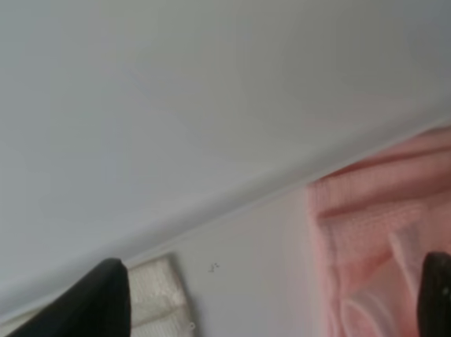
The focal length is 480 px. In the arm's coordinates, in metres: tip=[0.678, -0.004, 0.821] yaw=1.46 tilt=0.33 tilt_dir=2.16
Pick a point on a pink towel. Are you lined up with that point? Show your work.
Pink towel: pixel (412, 200)
Where the gripper would land: (213, 190)
Offset right in the image ≈ 0.092 m
Offset up in the image ≈ -0.009 m
Image right, in the arm's axes = (cos(yaw), sin(yaw)) = (cos(1.46), sin(1.46)) = (0.111, 0.994)
Image up, in the arm's axes = (-sin(yaw), cos(yaw)) = (-0.994, 0.111)
Move = offset right × image right + offset up × image up = 0.092 × (0.111, 0.994) + (-0.009) × (-0.994, 0.111) = (0.019, 0.090) m
Target = tip + move = (0.678, -0.004) + (0.019, 0.090) = (0.697, 0.086) m
Length of the move = √(0.019² + 0.090²) = 0.092 m
Lined up (within 0.02 m)? 0.092 ≥ 0.02, so no
